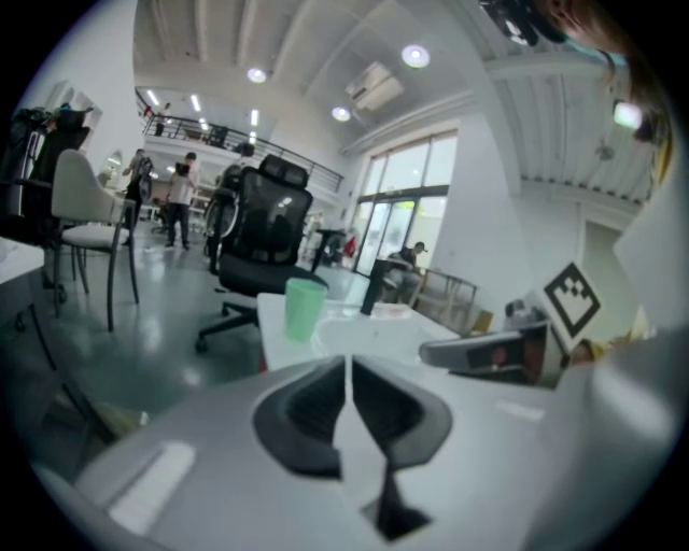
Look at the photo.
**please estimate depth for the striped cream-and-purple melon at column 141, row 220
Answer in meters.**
not in frame

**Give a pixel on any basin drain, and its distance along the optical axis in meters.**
can't see any basin drain

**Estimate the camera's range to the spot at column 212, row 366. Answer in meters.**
about 0.58 meters

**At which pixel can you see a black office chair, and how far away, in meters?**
column 265, row 231, 0.93 meters

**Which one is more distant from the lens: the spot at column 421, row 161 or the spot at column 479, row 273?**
the spot at column 421, row 161

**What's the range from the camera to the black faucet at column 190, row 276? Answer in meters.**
no black faucet in view

